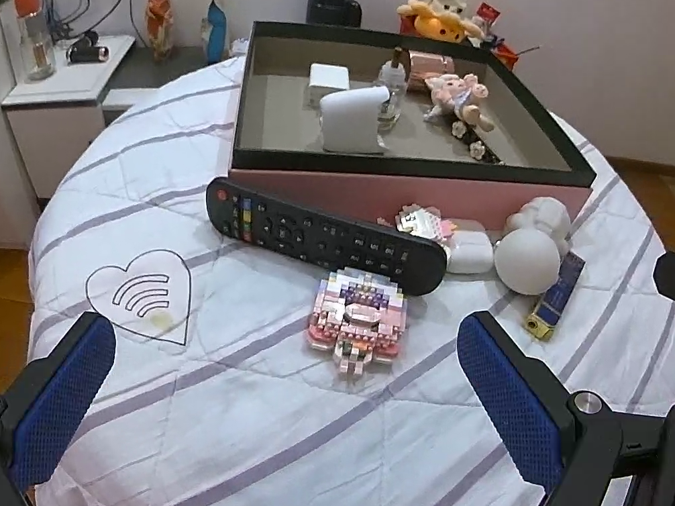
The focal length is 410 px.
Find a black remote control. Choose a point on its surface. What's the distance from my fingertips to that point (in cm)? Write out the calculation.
Where the fingertips would meet: pixel (281, 303), depth: about 13.1 cm
Black remote control: pixel (317, 237), depth: about 24.0 cm
Forward = object depth - fingertip depth = 24.0 - 13.1 = 10.9 cm
Right of the fingertips: about 2.0 cm
Down from the fingertips: about -1.1 cm
Straight-line distance = sqrt(forward^2 + right^2 + down^2) = sqrt(10.9^2 + 2.0^2 + (-1.1)^2) = 11.1 cm
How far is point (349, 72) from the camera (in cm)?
43.9
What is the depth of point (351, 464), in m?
0.165
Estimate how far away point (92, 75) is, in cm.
98.4
